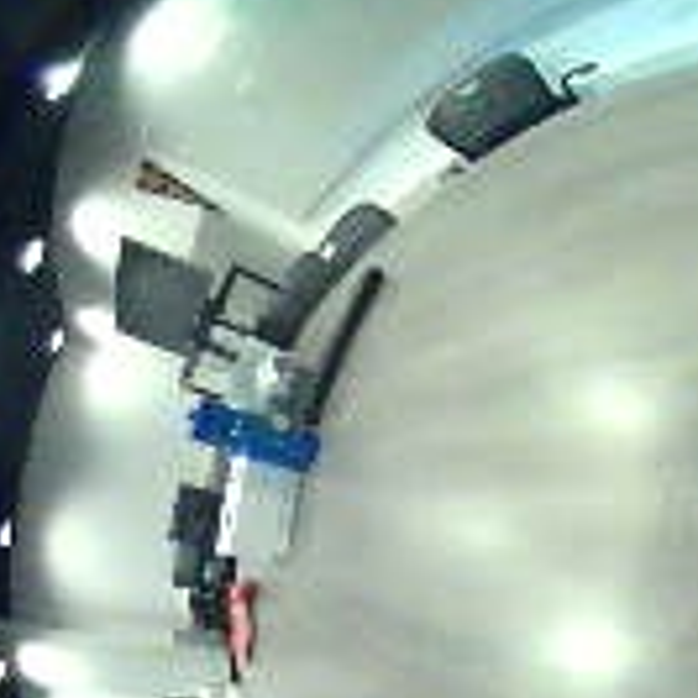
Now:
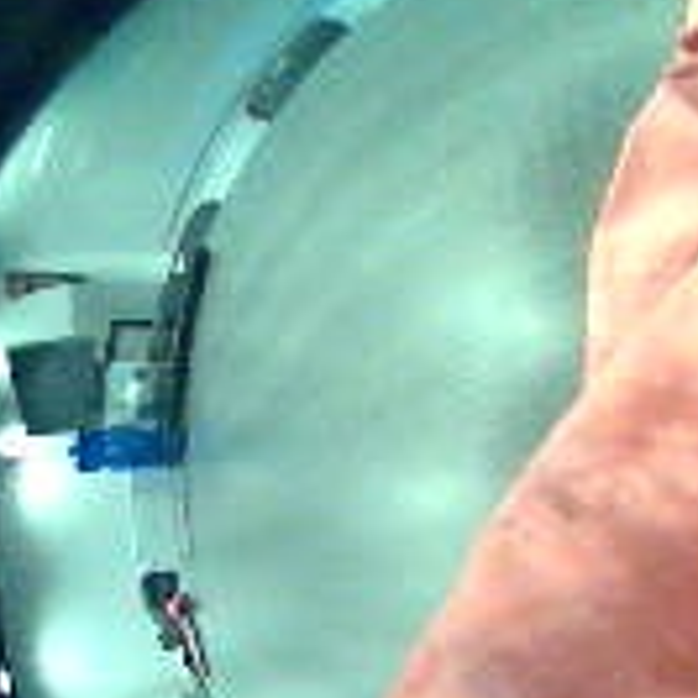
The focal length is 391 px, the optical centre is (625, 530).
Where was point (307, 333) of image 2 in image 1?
[578, 509]
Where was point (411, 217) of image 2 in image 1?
out of view
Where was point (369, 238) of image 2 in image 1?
[679, 475]
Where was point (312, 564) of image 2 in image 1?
out of view
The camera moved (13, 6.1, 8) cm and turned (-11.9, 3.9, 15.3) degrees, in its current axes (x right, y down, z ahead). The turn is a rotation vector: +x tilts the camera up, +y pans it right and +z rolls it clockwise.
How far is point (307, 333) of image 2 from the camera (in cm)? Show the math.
Same point in image 1: (578, 509)
Lens distortion: too large to triangulate
Depth ≈ 17.7 cm
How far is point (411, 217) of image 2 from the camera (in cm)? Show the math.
Same point in image 1: out of view, so can't triangulate
Depth ≈ 13.2 cm
